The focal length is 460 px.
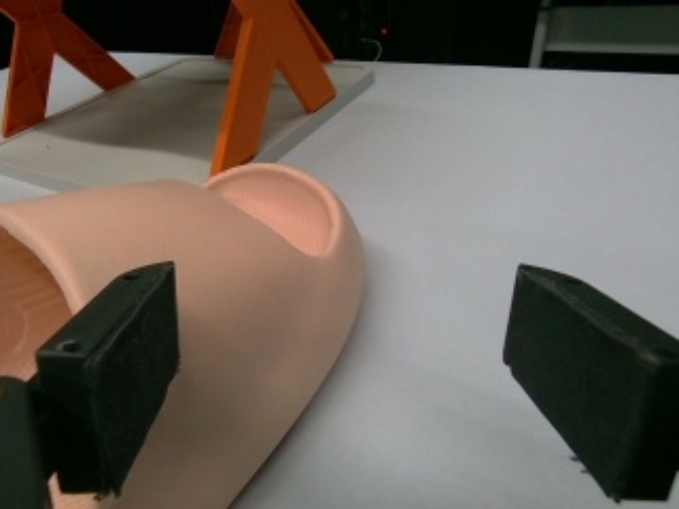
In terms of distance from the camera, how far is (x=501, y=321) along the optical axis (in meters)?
0.185

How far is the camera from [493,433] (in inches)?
5.84

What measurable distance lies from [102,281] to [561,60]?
7.266 feet

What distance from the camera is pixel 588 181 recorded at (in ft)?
0.852

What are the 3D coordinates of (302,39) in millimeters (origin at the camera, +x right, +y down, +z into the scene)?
(-25, -141, 300)

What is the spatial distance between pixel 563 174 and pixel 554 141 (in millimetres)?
44

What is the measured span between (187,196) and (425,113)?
248mm

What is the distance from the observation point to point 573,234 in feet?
0.736

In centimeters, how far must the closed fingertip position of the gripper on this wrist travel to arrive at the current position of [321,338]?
4.8

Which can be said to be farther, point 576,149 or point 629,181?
point 576,149

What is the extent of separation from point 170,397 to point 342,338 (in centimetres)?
8.3

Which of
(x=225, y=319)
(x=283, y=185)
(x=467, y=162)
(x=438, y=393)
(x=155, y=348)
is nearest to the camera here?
(x=155, y=348)

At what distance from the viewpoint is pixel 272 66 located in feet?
0.914

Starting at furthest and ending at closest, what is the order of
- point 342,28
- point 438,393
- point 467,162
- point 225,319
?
point 342,28
point 467,162
point 438,393
point 225,319

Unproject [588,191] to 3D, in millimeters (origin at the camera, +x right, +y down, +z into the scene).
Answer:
(128, -32, 251)

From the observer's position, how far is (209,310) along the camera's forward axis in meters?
0.104

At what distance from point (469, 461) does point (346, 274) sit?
7.2 cm

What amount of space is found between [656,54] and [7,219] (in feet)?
6.764

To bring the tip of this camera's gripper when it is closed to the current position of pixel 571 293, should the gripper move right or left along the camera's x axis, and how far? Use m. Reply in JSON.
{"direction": "right", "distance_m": 0.042}

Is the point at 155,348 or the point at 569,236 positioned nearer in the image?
the point at 155,348

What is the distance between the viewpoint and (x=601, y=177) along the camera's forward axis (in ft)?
0.861

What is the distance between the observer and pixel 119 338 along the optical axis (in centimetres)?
6.5

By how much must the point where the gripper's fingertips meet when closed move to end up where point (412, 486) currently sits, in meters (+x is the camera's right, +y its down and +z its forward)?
(0.023, 0.061, 0.024)

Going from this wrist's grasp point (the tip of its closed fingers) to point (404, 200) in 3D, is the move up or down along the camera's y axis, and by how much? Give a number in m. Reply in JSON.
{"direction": "up", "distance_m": 0.036}

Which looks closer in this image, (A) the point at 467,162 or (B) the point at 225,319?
(B) the point at 225,319

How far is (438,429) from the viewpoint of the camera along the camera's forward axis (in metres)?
0.150

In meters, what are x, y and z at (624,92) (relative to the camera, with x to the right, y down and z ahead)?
(0.205, -0.118, 0.352)
